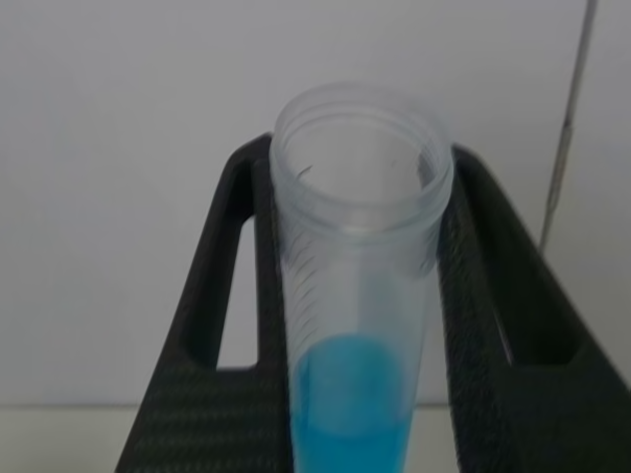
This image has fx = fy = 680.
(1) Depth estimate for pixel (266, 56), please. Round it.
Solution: ~0.27 m
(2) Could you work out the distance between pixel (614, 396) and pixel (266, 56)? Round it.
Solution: ~0.22 m
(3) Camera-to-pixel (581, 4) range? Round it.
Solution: ~0.26 m
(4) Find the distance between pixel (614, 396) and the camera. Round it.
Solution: ~0.08 m
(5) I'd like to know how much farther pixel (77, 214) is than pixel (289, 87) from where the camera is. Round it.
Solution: ~0.05 m
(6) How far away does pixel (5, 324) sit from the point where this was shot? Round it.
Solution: ~0.40 m
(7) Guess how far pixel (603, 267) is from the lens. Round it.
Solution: ~0.35 m
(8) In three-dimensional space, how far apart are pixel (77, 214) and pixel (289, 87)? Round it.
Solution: ~0.13 m
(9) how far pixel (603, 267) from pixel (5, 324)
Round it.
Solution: ~0.33 m
